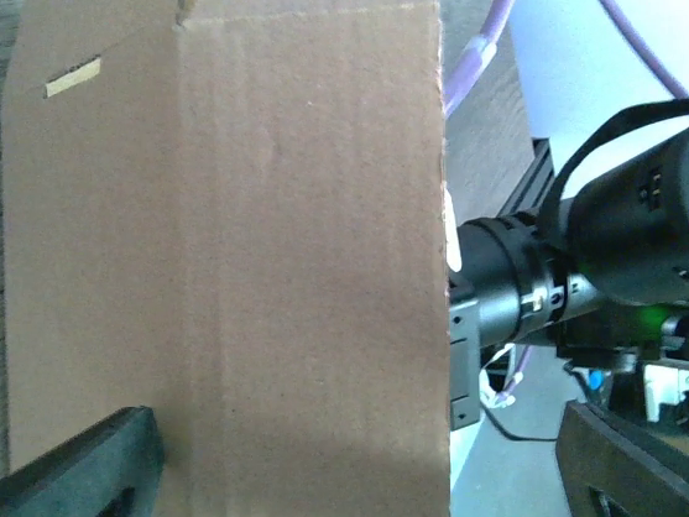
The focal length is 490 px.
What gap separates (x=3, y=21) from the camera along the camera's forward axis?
0.516 feet

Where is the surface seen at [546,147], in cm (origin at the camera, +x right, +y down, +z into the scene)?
(26.7, -14.6, 63.2)

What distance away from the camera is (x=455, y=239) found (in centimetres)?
19.2

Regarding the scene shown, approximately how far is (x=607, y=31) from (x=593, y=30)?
0.052ft

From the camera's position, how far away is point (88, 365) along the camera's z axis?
4.41 inches

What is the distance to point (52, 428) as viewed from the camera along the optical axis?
128 millimetres

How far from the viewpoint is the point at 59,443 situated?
12.5cm

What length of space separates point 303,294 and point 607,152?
2.130 feet

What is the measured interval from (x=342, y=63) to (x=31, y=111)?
0.341 ft

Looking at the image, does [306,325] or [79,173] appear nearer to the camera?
[306,325]

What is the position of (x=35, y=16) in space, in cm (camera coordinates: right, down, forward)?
(-8.9, -6.9, 14.0)

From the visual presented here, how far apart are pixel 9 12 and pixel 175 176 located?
0.128m

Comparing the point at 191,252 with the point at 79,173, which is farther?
the point at 79,173

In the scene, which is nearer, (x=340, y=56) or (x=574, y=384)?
(x=340, y=56)

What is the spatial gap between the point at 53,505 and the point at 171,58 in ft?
0.231

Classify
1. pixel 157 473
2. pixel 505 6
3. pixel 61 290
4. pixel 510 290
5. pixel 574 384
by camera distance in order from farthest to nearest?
pixel 574 384
pixel 510 290
pixel 505 6
pixel 61 290
pixel 157 473

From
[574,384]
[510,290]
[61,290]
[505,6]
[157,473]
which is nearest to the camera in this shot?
[157,473]

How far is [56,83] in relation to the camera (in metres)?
0.122

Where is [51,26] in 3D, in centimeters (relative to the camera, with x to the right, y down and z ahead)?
(-7.8, -6.2, 12.9)

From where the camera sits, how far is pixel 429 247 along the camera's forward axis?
0.244 feet

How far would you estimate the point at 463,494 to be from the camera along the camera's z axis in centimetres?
41.2

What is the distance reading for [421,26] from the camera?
0.251ft

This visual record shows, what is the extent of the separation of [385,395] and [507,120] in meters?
0.510
